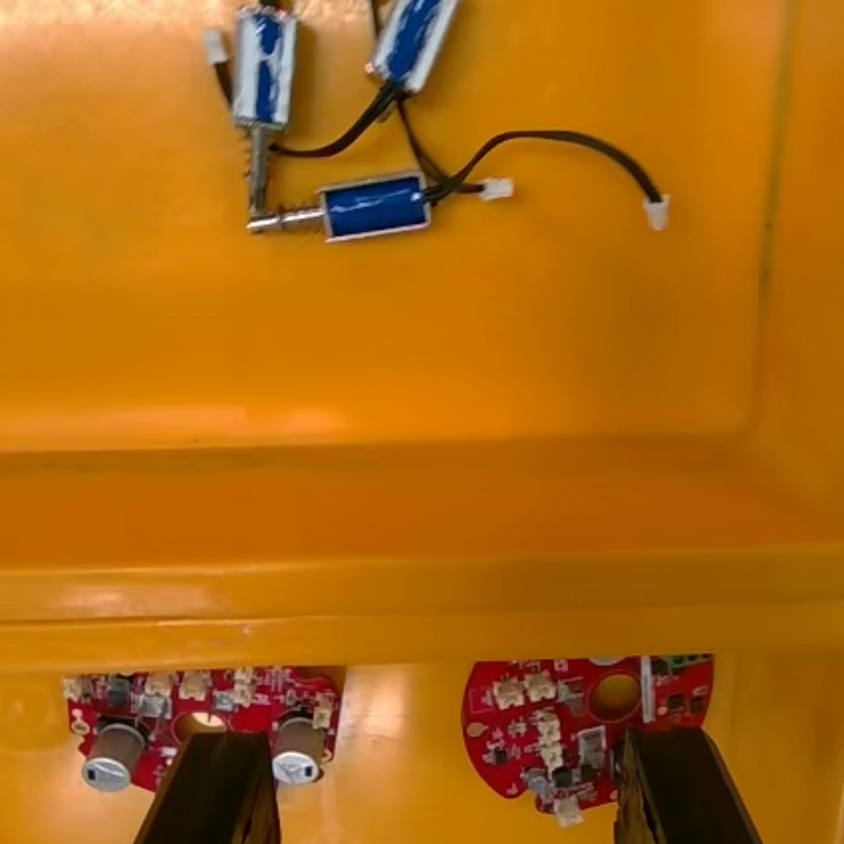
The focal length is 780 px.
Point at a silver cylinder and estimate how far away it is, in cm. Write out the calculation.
Location: (114, 759)
Edge pixels: (92, 749), (133, 765)
Apparent size = √((133 − 92)² + (765 − 749)²) = 44 px
Actual size ≈ 1.5 cm
Distance = focal length × actual size / apparent size = 780 × 1.5 / 44 = 26.6 cm
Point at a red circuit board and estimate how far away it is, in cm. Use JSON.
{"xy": [163, 707], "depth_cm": 26.3}
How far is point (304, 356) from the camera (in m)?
0.240
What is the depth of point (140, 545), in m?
0.195
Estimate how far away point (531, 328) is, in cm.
23.9
